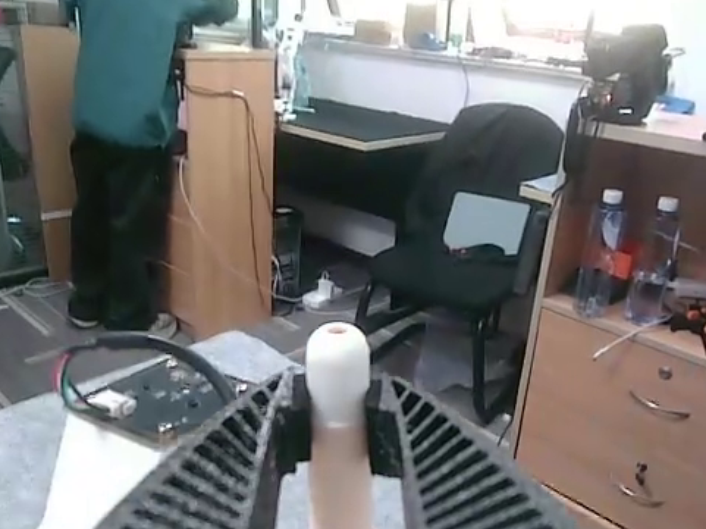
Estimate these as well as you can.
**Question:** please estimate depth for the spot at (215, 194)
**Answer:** Its depth is about 188.8cm.

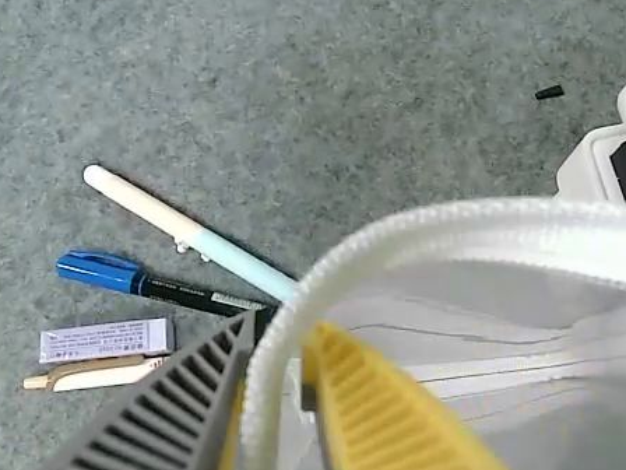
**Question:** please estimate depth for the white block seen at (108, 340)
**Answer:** Its depth is about 28.4cm.

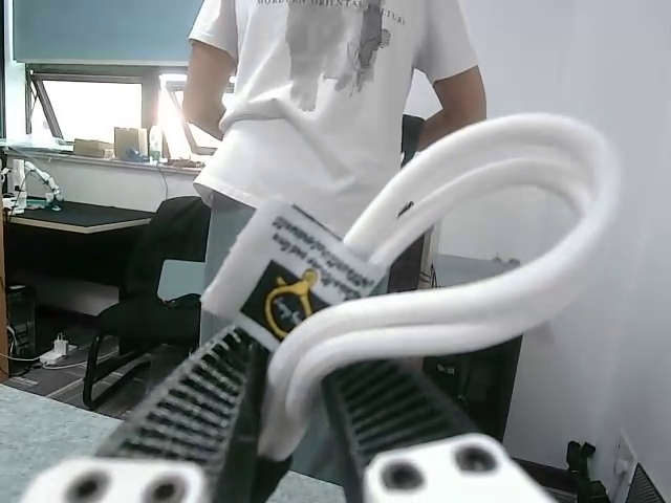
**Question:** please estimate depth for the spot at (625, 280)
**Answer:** Its depth is about 141.8cm.

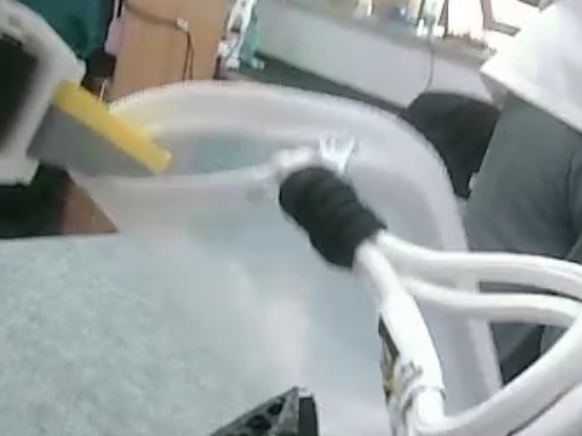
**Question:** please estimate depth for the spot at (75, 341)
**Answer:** Its depth is about 66.2cm.

